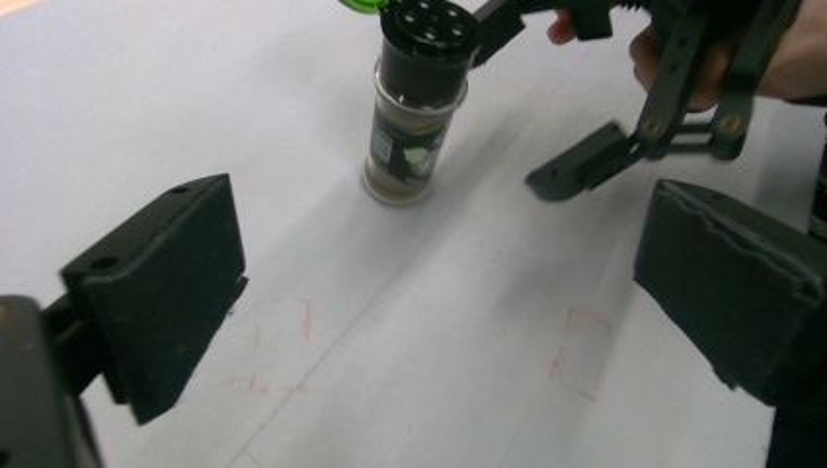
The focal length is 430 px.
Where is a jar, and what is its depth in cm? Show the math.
Pixel: (414, 108)
Opposite edges: (375, 97), (457, 107)
Apparent span = √((457 - 375)² + (107 - 97)²) = 83 px
Physical span ≈ 3.6 cm
Distance = focal length × physical span / apparent span = 430 × 3.6 / 83 = 18.7 cm
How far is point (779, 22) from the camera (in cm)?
15.0
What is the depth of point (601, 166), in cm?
16.4
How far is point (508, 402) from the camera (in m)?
0.20
